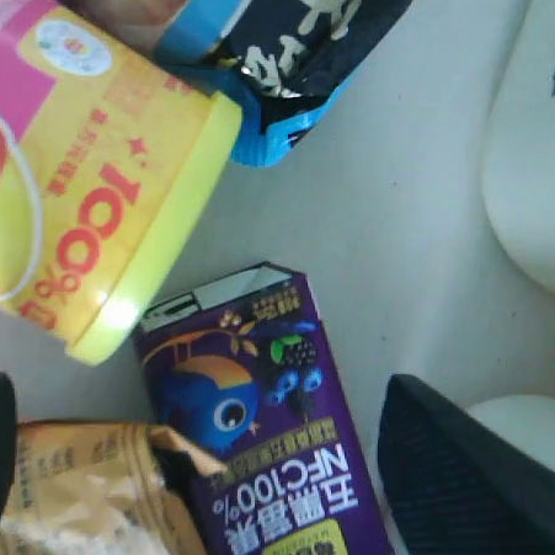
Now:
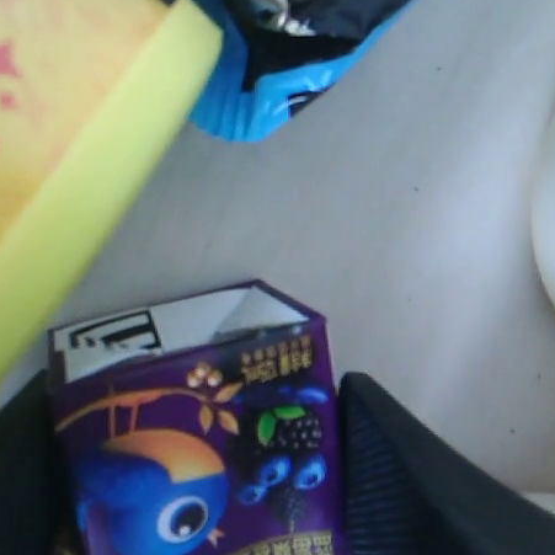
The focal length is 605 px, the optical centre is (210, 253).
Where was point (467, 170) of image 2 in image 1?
[429, 166]
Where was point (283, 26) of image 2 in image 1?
[279, 93]
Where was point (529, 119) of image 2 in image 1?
[471, 125]
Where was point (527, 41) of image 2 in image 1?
[461, 70]
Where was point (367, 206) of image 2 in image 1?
[358, 200]
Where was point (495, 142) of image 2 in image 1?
[448, 144]
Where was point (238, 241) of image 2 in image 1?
[269, 235]
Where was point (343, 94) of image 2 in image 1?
[331, 125]
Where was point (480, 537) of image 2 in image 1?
on the gripper
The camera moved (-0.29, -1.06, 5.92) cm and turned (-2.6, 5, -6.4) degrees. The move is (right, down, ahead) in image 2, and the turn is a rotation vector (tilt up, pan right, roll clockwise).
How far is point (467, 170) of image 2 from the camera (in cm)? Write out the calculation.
Match in image 1: (429, 166)
Lens distortion: small
Corrected for the turn = (429, 166) rotated by (2.6, -5, 6.4) degrees = (382, 162)
Disparity in x = 382 − 467 = -85 px
Pixels from centre = 382 − 210 = 172 px
Depth = (focal length × move right − pixels from centre × move ahead) / disparity = (605 × (-0.29) − 172 × 5.92) / (-85) = (-175.45 − 1018.24) / (-85) = -1193.69 / (-85) = 14.0 cm
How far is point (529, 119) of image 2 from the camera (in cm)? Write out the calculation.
Match in image 1: (471, 125)
Lens distortion: small
Corrected for the turn = (471, 125) rotated by (2.6, -5, 6.4) degrees = (426, 127)
Disparity in x = 426 − 529 = -103 px
Pixels from centre = 426 − 210 = 216 px
Depth = (focal length × move right − pixels from centre × move ahead) / disparity = (605 × (-0.29) − 216 × 5.92) / (-103) = (-175.45 − 1278.72) / (-103) = -1454.17 / (-103) = 14.1 cm
